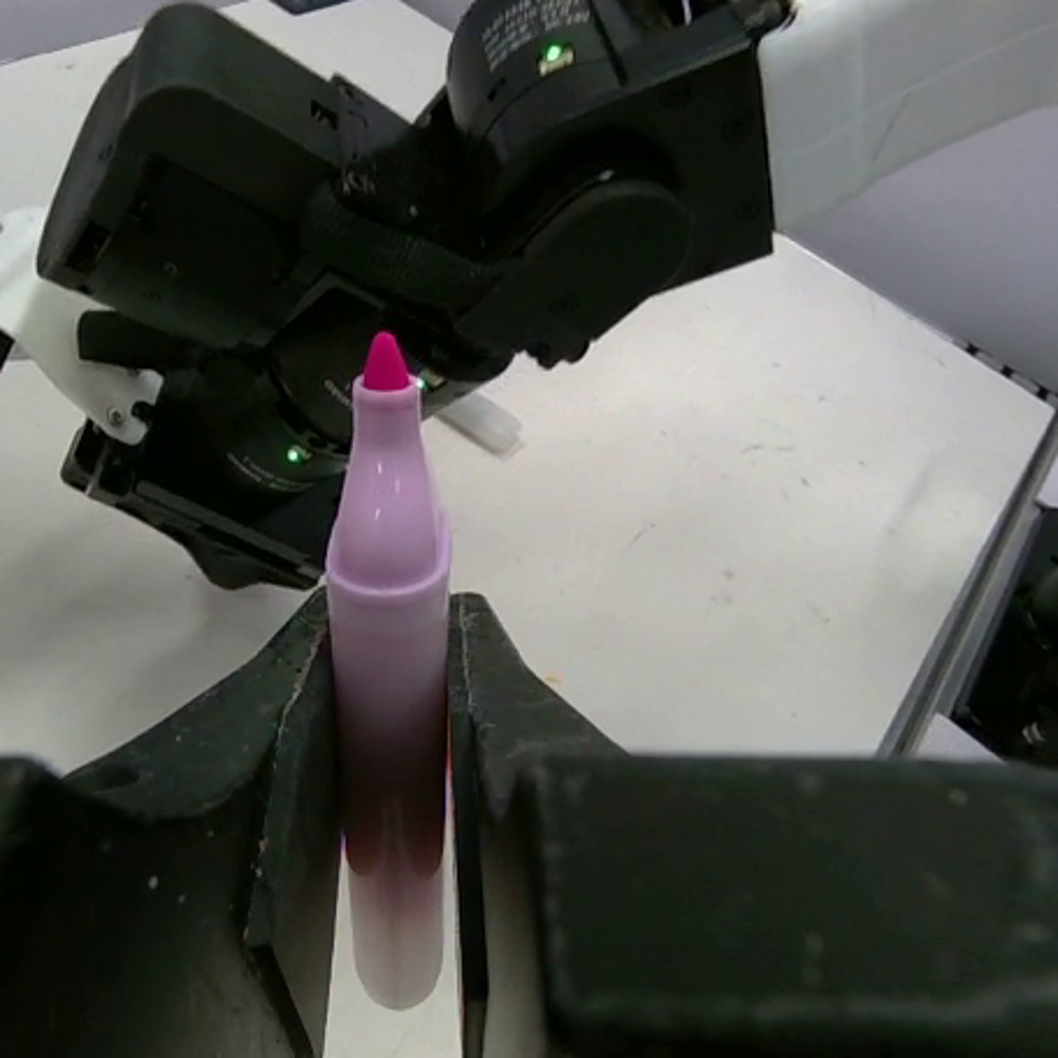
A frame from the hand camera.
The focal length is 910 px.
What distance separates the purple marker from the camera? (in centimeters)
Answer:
10.1 cm
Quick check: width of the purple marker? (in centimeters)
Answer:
1.3 cm
